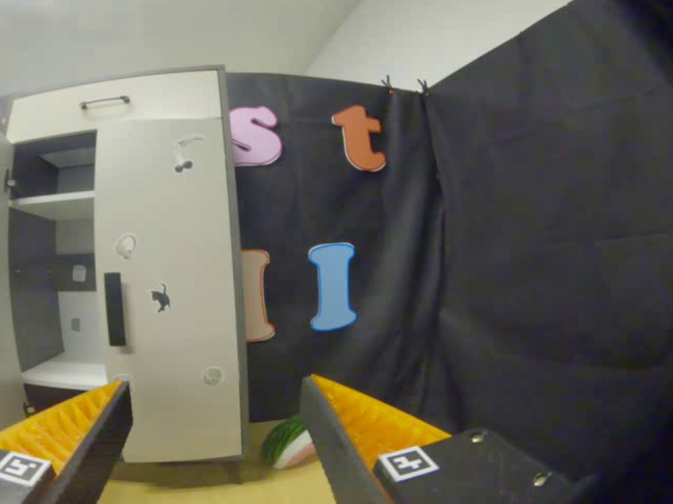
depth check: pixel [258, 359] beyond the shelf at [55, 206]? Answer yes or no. Yes
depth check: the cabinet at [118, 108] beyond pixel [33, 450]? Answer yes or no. Yes
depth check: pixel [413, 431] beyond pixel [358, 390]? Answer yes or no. No
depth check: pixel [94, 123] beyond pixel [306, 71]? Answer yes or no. No
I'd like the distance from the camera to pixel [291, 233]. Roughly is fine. 1.08 m
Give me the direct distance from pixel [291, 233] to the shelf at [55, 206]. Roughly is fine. 0.72 m
